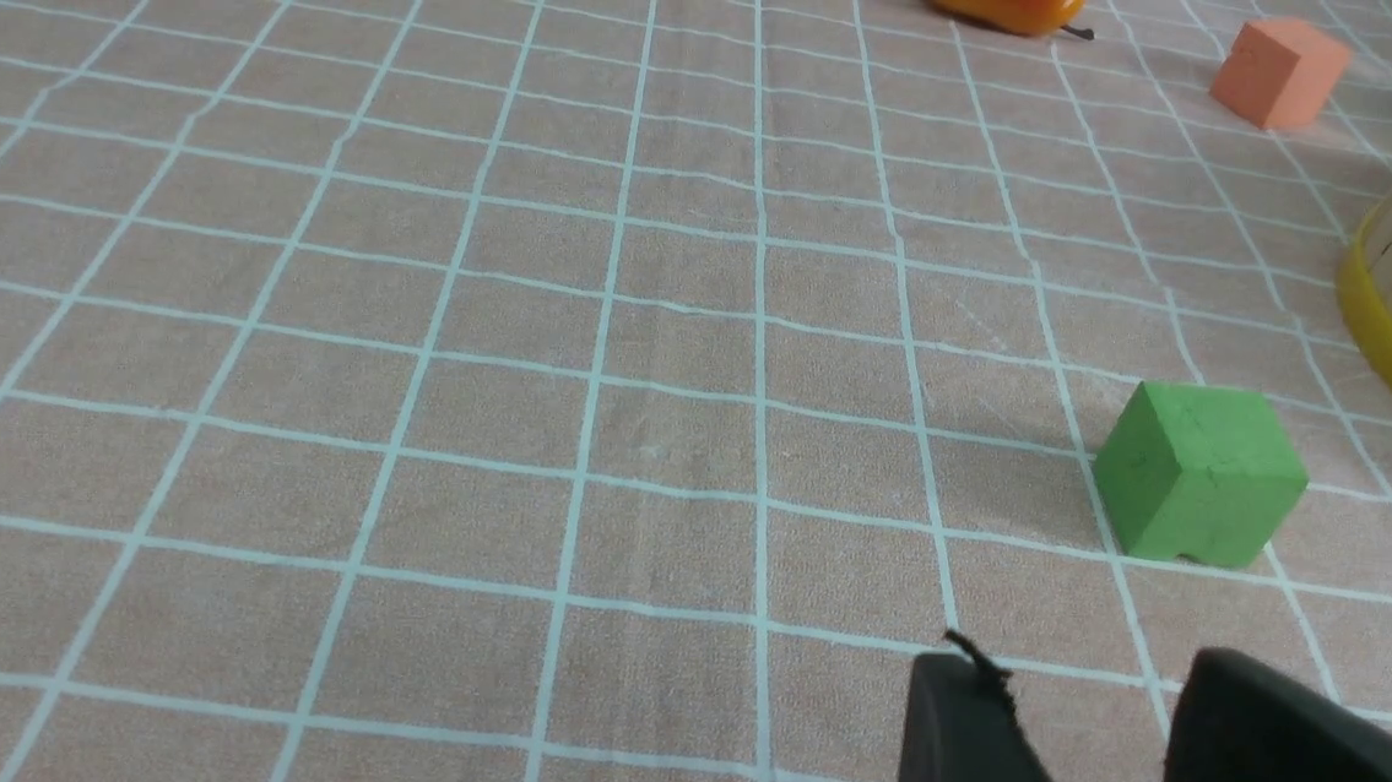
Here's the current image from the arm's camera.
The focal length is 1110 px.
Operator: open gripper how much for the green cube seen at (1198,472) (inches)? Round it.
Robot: 2 in
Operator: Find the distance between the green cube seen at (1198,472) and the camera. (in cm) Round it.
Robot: 29 cm
